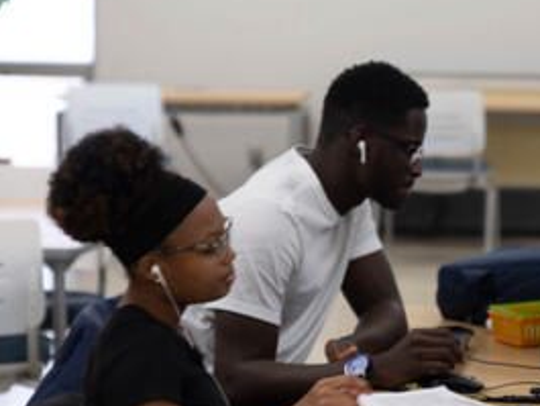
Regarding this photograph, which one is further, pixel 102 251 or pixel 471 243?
pixel 471 243

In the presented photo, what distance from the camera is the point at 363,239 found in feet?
11.0

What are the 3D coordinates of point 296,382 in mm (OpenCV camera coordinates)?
(51, 343, 2824)

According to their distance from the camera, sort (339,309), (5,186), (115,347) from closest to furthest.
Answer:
(115,347) → (5,186) → (339,309)

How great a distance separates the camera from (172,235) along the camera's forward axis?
89.3 inches

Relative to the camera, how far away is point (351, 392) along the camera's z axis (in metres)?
2.30

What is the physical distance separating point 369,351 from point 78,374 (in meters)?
0.97

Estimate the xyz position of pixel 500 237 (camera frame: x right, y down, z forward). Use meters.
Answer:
(1.26, 0.19, 8.06)

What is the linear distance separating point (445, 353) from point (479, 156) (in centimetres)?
463

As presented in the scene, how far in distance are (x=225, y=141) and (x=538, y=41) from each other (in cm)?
184

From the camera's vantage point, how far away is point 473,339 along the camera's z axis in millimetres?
3295

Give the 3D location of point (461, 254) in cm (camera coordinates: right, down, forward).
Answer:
(100, 27, 768)

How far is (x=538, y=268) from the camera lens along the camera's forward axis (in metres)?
3.43

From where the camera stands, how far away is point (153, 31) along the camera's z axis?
8590 millimetres

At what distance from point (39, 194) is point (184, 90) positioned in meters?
3.60

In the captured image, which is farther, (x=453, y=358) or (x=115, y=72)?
(x=115, y=72)

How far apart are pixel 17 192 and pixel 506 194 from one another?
3.80 m

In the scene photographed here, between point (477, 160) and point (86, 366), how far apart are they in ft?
16.3

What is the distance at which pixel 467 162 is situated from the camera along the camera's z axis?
23.9ft

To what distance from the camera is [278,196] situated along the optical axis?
3029 mm

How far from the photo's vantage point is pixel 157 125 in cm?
669

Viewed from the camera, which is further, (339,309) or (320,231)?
(339,309)

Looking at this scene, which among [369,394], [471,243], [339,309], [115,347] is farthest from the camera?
[471,243]
